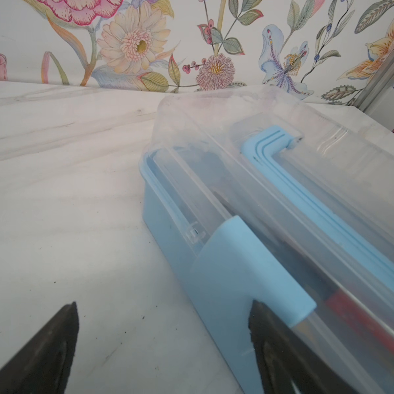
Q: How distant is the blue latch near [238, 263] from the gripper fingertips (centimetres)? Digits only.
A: 4.1
